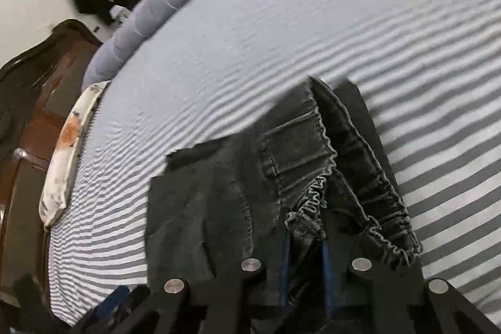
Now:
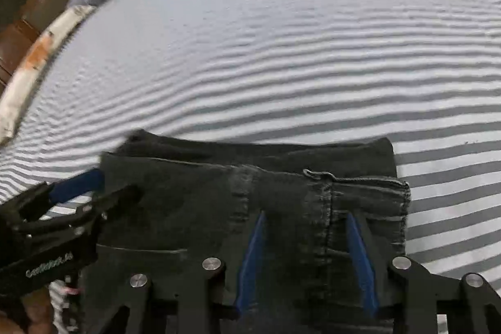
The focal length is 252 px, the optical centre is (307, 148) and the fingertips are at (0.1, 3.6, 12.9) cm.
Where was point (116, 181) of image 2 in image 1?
[165, 199]
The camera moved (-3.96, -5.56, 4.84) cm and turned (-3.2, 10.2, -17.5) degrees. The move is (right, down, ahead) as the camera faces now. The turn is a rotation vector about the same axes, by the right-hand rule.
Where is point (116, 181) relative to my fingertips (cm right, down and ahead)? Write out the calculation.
Match in image 1: (165, 199)
Lens distortion: too large to triangulate
Depth by eye ≈ 17.5 cm
Right of the camera ≈ -16.9 cm
Down from the camera ≈ 3.0 cm
From the fingertips = (right, down, depth) − fingertips = (-16.9, 3.0, 17.5) − (0.1, 3.6, 12.9) = (-17.0, -0.6, 4.6) cm
Would the fingertips close on that exact spot? no
